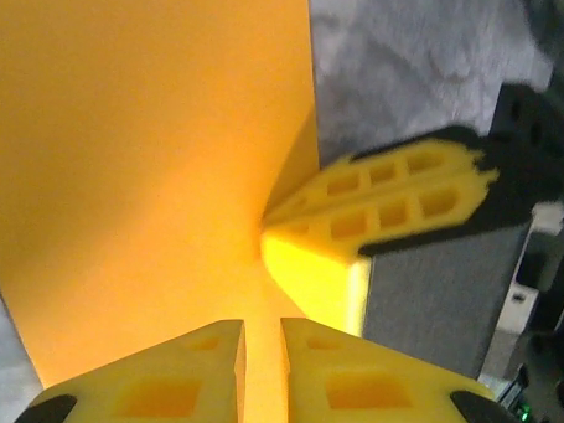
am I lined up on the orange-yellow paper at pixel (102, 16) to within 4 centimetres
No
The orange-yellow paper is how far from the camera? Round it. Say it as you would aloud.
Ten centimetres
